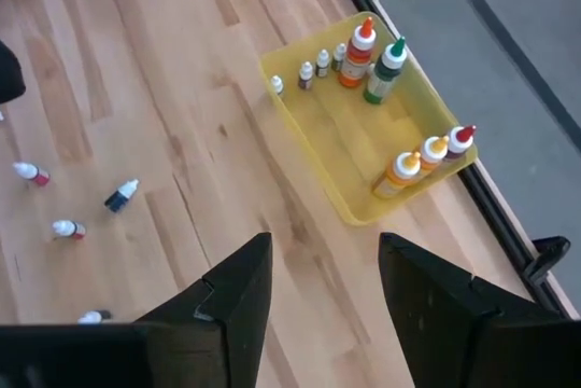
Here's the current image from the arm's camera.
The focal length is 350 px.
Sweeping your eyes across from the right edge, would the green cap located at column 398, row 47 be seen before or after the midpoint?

before

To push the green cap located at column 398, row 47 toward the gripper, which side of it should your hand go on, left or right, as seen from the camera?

right

